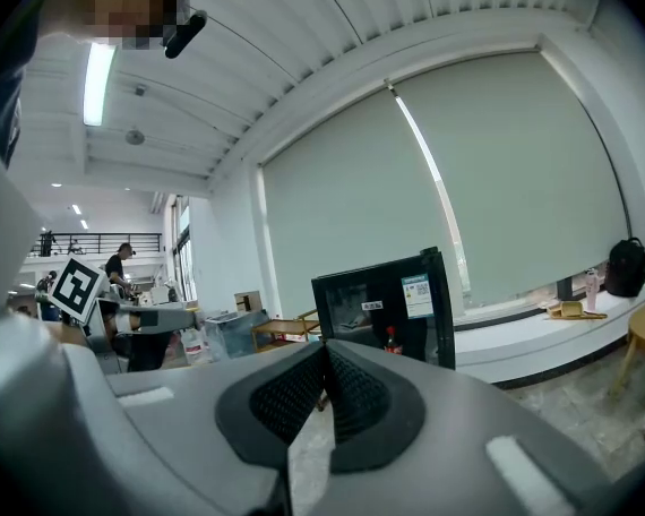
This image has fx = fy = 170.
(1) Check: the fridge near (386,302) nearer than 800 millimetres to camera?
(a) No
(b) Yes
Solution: b
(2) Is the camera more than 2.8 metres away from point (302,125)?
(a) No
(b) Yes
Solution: a
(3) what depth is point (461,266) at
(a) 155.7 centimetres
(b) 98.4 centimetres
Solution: b
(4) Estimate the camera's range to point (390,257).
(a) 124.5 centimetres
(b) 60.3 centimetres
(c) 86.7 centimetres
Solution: a
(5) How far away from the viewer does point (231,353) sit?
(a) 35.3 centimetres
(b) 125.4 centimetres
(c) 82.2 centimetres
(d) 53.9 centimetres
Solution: b
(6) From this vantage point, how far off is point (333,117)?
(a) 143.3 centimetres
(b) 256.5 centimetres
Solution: a
